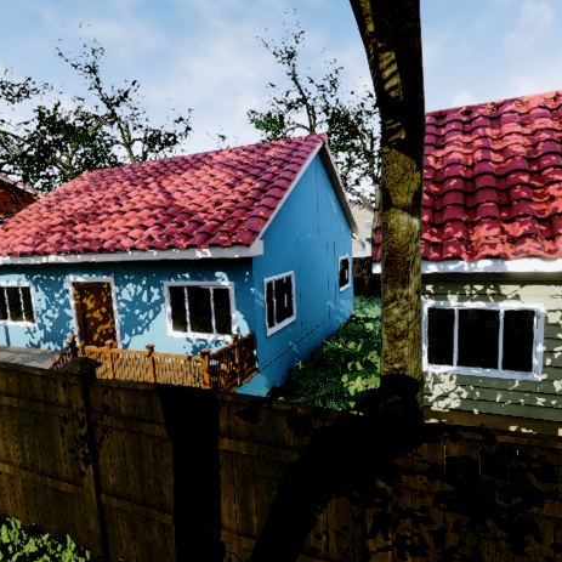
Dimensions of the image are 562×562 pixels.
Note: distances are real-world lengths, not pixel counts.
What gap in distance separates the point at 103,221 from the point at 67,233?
3.37 feet

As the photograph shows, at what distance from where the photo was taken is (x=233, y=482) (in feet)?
12.5

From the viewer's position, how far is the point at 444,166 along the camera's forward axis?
27.2 ft

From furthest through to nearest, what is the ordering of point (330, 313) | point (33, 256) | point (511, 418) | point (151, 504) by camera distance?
point (330, 313) > point (33, 256) > point (511, 418) > point (151, 504)

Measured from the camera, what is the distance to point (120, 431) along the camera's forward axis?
4332mm

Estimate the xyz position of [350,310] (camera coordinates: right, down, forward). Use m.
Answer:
(3.10, 1.32, 17.51)

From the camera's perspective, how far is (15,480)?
17.3 ft

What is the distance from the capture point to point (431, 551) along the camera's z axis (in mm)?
3123

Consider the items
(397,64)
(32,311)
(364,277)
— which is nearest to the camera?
(397,64)

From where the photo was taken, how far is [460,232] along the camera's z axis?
275 inches

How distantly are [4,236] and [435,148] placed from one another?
1272cm

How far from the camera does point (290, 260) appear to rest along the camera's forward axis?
10784mm

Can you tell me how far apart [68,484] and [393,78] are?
19.5 feet

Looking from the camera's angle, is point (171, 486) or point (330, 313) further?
point (330, 313)

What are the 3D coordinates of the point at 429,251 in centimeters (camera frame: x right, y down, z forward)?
(262, -51, 696)

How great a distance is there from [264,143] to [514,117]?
7396 mm

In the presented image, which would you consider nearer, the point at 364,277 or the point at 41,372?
the point at 41,372

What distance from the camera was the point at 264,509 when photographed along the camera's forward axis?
3707 millimetres

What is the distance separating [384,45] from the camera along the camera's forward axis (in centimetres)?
359

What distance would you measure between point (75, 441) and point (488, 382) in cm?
688

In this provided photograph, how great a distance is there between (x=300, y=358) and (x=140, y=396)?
7.73 m

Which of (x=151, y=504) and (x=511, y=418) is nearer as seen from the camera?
(x=151, y=504)

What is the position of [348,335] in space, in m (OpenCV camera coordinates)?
(2.52, 2.04, 14.45)
